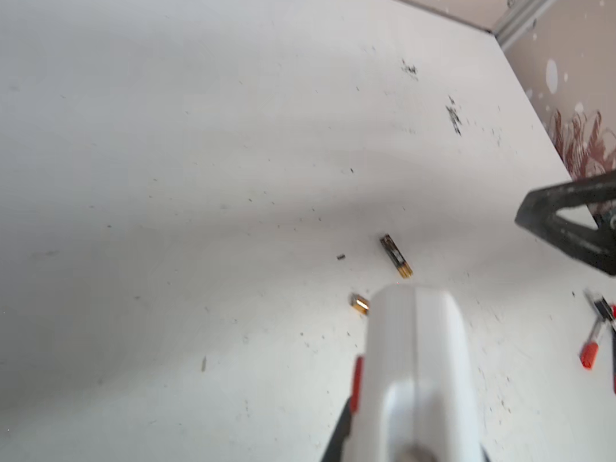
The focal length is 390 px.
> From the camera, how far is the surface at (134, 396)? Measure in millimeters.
256 millimeters.
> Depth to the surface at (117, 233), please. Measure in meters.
0.286 meters.
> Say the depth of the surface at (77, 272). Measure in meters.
0.269 meters.
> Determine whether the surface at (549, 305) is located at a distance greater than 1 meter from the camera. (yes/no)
No.
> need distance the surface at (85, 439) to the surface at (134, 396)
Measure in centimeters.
2.5 centimeters.
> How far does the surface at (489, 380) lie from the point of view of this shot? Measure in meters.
0.365 meters.
